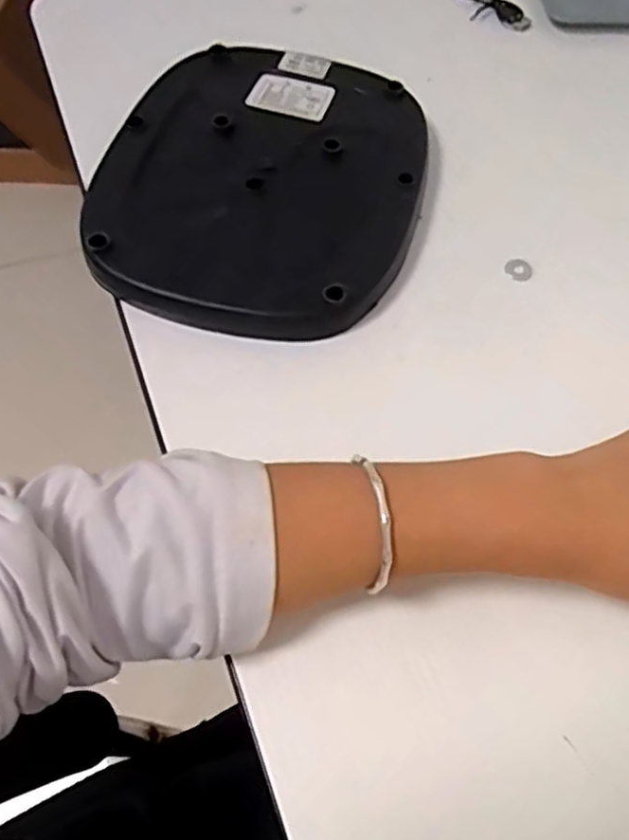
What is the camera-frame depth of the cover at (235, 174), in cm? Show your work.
Edges: (83, 194), (424, 192)
Real span parallel to the image plane ≈ 20.4 cm
Span in pixels = √((424 − 83)² + (194 − 192)²) = 341 px
Focal length ≈ 660 px
Distance = focal length × real span / span in pixels = 660 × 20.4 / 341 = 39.5 cm
